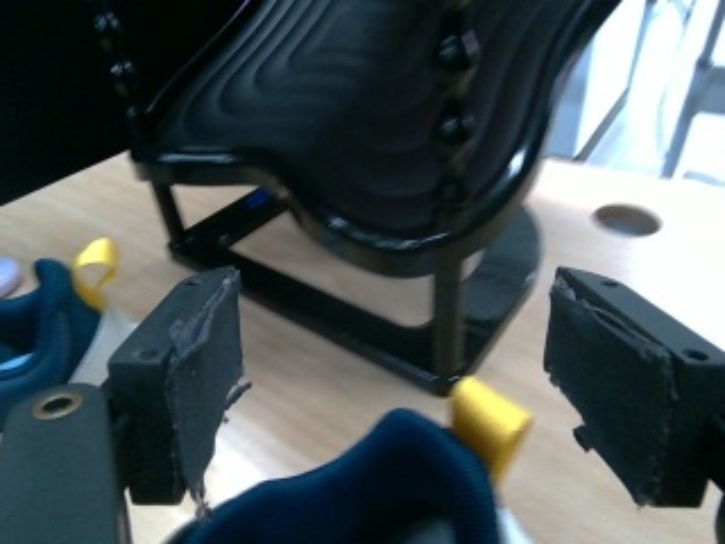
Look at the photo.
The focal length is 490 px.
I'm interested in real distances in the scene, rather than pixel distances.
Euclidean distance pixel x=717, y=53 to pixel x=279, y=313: 1642 millimeters
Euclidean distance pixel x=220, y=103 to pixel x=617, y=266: 303 millimeters
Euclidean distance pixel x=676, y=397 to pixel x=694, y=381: 3 millimeters
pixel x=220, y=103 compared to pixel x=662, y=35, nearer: Pixel x=220, y=103
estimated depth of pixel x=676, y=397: 67 millimeters
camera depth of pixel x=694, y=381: 66 millimeters
